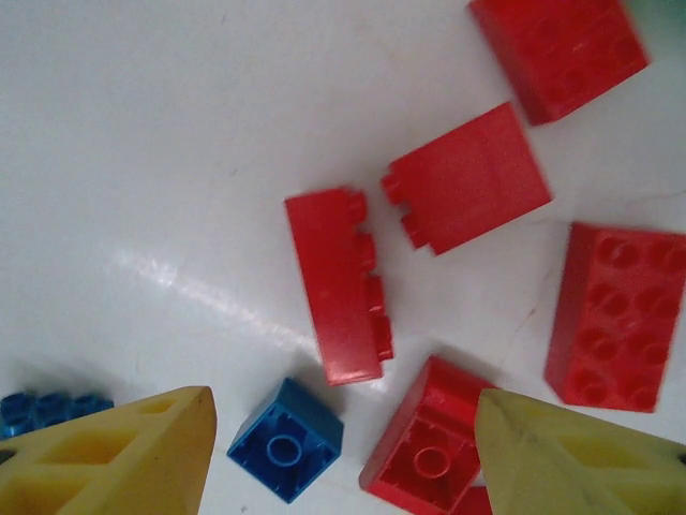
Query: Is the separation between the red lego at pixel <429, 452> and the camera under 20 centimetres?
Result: yep
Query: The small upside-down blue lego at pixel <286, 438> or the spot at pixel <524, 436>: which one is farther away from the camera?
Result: The small upside-down blue lego at pixel <286, 438>, I'd say.
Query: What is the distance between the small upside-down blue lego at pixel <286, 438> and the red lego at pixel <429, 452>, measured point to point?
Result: Around 5.3 centimetres, point to point.
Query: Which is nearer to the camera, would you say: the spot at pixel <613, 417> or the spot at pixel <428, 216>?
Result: the spot at pixel <428, 216>
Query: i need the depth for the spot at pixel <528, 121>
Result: About 14.7 centimetres.
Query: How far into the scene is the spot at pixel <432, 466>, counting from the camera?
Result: Close to 15.5 centimetres.
